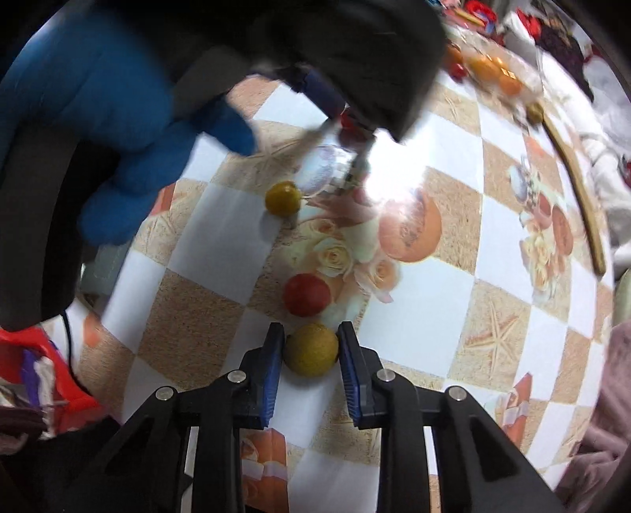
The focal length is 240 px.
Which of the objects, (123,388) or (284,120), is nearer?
(123,388)

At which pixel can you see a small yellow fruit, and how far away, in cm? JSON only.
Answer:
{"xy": [282, 198], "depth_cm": 13.8}

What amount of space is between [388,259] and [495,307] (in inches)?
3.42

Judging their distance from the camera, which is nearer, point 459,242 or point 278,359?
point 278,359

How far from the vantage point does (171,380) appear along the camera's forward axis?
0.128 meters

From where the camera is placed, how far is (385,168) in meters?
0.154

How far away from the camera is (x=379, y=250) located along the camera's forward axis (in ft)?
0.463

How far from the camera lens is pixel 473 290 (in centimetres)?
13.3

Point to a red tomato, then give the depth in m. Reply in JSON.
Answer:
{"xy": [307, 294], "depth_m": 0.130}

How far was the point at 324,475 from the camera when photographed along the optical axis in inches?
4.34

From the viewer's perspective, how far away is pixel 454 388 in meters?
0.066

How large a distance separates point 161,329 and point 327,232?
125 mm

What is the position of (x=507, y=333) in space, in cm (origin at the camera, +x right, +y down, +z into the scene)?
(13.9, 4.5, 12.4)

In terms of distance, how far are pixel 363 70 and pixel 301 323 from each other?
12.2 cm

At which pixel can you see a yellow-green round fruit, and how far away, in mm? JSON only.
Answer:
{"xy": [312, 348], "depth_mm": 106}

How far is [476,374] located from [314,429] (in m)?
0.109

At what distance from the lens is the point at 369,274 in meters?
0.138

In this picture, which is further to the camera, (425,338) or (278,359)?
(425,338)

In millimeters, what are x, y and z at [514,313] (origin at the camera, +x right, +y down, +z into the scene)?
(148, 32, 127)

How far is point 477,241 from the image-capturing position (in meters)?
0.140
